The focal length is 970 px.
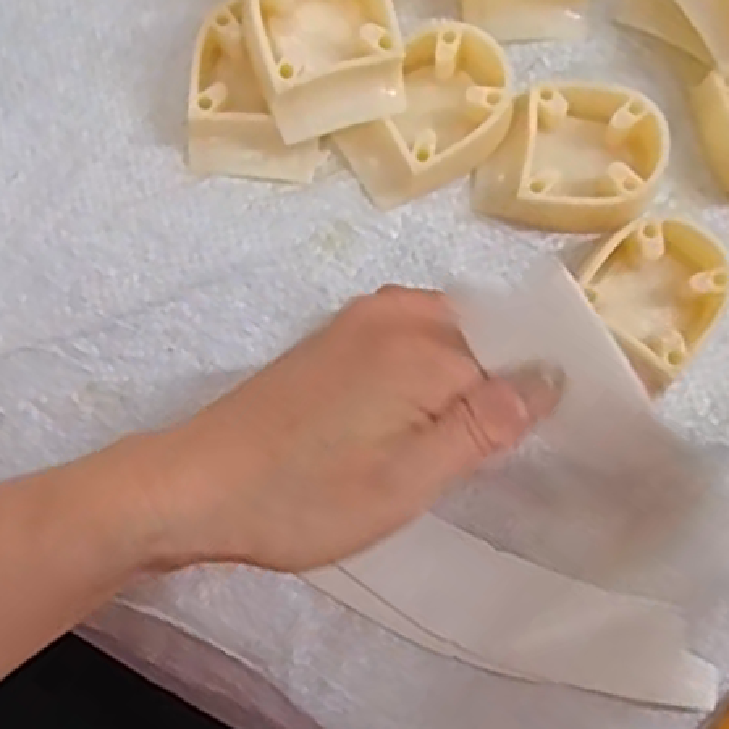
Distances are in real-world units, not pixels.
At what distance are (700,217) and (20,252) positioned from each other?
0.789ft

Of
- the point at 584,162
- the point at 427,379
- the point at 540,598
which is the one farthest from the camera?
the point at 584,162

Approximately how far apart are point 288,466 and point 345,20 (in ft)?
0.56

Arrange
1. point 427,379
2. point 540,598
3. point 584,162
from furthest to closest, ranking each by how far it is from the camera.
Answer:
point 584,162, point 540,598, point 427,379

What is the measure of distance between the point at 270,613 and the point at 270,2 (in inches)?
7.88

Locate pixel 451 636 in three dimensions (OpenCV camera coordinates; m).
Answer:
(0.028, 0.088, 0.317)

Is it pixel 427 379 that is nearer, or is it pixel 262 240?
pixel 427 379

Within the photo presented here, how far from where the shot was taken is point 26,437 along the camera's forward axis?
319 millimetres

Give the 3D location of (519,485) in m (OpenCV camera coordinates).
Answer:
(0.051, 0.040, 0.328)

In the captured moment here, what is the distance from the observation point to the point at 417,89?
352mm

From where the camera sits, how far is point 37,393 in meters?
0.32

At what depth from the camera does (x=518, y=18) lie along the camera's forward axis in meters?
0.36

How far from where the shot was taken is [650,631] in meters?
0.32

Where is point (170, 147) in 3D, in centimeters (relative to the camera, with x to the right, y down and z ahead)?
(-7.0, -7.7, 34.6)

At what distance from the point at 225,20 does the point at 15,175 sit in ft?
0.30

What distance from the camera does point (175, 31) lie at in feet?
1.16

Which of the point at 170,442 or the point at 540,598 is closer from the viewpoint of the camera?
the point at 170,442

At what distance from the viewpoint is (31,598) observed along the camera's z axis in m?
0.25

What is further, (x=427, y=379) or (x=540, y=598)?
(x=540, y=598)

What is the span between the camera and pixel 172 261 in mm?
334

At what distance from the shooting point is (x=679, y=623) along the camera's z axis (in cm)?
32.3

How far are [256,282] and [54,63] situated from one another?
11.1 centimetres

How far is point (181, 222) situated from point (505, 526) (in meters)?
0.15
